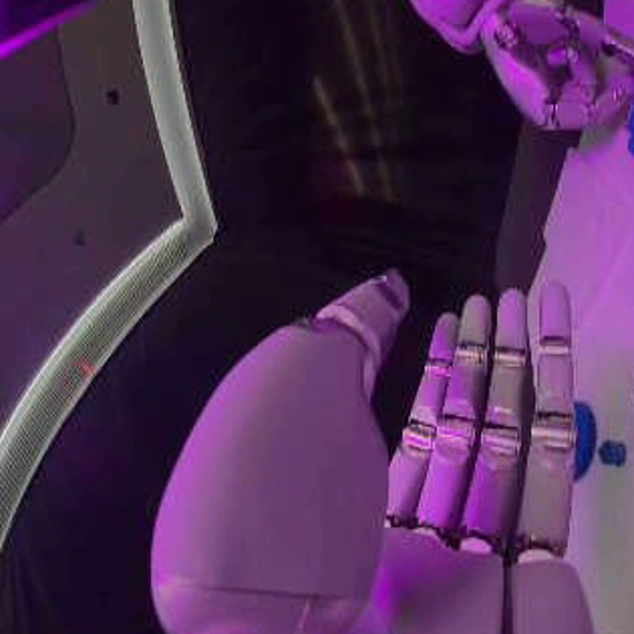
Estimate depth: the point at (473,133).
The depth is 72.7 centimeters.

What is the range offset of the point at (202,254) behind the point at (310,220)?
The point at (202,254) is farther by 19.3 centimeters.

Is distance camera to the point at (403,242) smaller than 40 centimeters? Write 1 for yes and 0 for no.
0

how far away is the point at (578,278) from the camera in this shot
19.6 centimeters from the camera.

Estimate the distance from the camera to the point at (218,180).
149.0 centimeters or so.

How much distance separates the camera from the point at (540,236)?
The depth is 31.3 centimeters.

